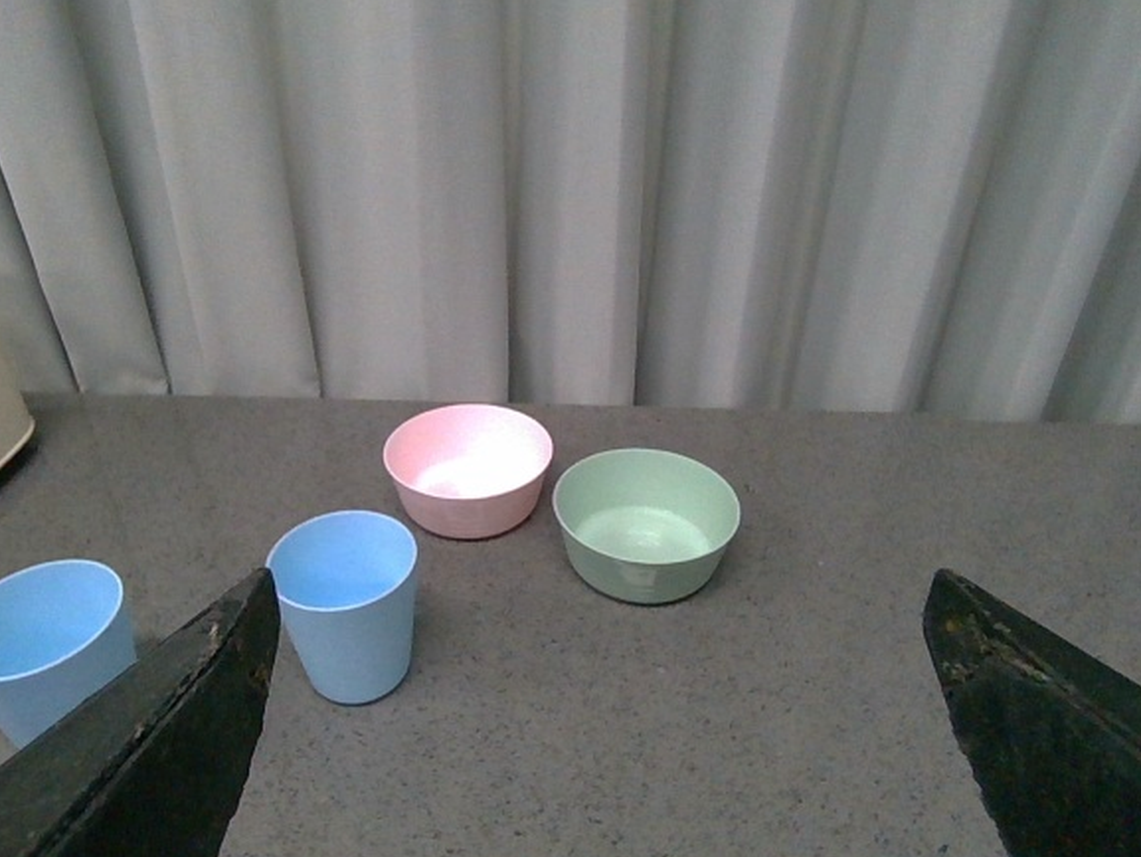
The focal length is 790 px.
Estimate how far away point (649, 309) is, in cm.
69.3
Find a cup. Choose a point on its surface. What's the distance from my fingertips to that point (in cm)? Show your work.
Where the fingertips would meet: at (583, 590), depth ≈ 10.0 cm
Cup: at (343, 567), depth ≈ 44.7 cm
Forward = object depth − fingertip depth = 44.7 − 10.0 = 34.7 cm
Right of the fingertips ≈ -10.9 cm
Down from the fingertips ≈ 6.5 cm
Straight-line distance = √(forward² + right² + down²) = √(34.7² + (-10.9)² + 6.5²) = 36.9 cm
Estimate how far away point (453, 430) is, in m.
0.610
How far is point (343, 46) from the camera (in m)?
0.561
